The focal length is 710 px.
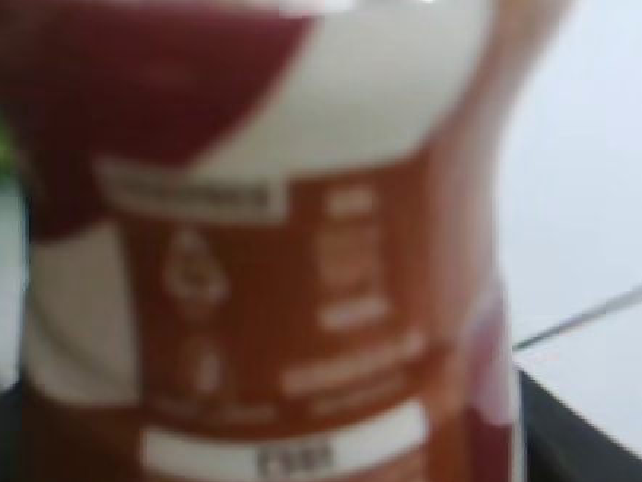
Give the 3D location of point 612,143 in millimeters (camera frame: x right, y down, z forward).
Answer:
(153, -51, 389)

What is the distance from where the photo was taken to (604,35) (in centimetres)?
40.2

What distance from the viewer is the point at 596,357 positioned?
36.2 cm

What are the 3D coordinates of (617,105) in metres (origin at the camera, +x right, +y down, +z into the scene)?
(0.158, -0.072, 0.395)

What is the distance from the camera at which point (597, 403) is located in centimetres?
35.7

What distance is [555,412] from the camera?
9.3 centimetres

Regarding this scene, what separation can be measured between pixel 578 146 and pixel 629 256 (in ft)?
0.205

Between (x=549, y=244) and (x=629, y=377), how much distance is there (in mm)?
74

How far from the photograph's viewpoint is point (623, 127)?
392mm

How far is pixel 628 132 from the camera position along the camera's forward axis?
392 mm

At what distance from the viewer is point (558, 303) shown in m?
0.369

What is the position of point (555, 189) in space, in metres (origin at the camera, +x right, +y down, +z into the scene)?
(0.122, -0.027, 0.382)

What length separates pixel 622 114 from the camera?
1.293ft

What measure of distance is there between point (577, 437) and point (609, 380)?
0.968 ft

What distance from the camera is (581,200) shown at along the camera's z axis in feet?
1.248
